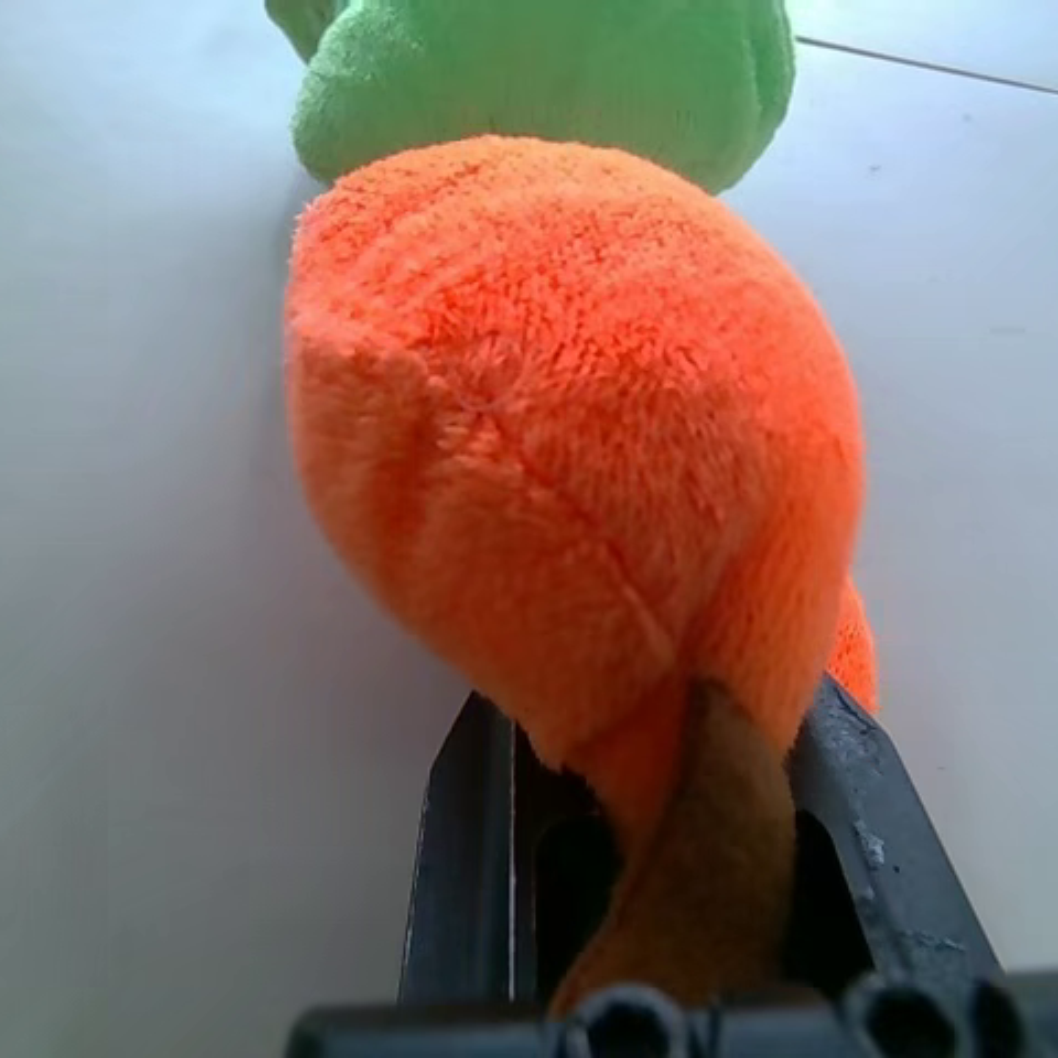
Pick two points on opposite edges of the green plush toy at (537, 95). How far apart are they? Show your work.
Physical size: about 6.7 cm
Edges: (300, 95), (787, 95)
Size in pixels = 787 - 300 = 487 px
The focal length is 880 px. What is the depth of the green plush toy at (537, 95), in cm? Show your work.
Distance from the camera = focal length * physical size / size in pixels = 880 * 6.7 / 487 = 12.1 cm
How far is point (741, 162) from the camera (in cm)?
12.5
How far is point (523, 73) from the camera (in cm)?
11.0
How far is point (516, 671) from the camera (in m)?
0.06
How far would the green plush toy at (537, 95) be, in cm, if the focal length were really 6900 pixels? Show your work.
Distance from the camera = focal length * physical size / size in pixels = 6900 * 6.7 / 487 = 94.9 cm
